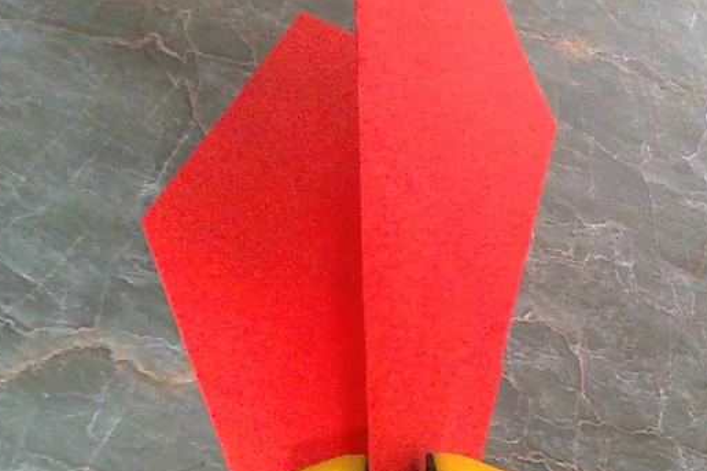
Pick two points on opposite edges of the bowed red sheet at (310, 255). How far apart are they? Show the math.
Actual span ≈ 9.7 cm
Edge pixels: (145, 218), (513, 301)
Span in pixels = √((513 − 145)² + (301 − 218)²) = 377 px
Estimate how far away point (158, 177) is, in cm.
13.7
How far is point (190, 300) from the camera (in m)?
0.123
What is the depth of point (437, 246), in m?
0.129
